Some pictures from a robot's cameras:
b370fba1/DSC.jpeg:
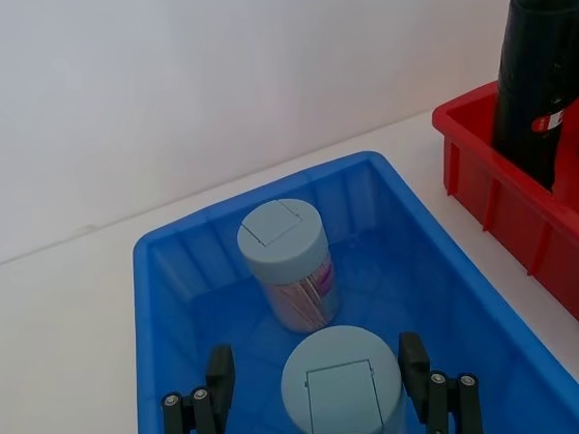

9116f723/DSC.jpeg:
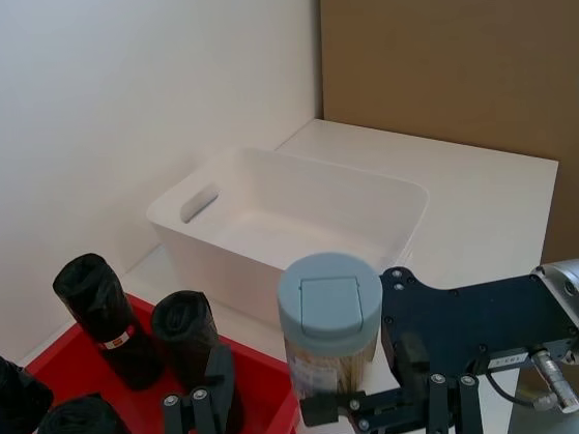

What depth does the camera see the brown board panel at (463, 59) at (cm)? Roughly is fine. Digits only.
67
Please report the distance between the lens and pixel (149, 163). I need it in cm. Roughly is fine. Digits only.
56
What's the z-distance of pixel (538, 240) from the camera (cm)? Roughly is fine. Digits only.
54
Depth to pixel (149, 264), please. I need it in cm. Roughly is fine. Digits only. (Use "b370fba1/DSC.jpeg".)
26
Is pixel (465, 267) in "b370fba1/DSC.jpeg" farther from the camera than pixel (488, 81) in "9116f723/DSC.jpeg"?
no
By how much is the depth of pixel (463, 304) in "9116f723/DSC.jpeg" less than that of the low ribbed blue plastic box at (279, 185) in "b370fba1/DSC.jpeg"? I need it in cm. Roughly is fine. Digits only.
7
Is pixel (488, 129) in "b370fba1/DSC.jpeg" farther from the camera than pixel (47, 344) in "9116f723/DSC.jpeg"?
no
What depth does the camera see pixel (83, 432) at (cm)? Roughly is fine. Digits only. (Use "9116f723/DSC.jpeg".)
23
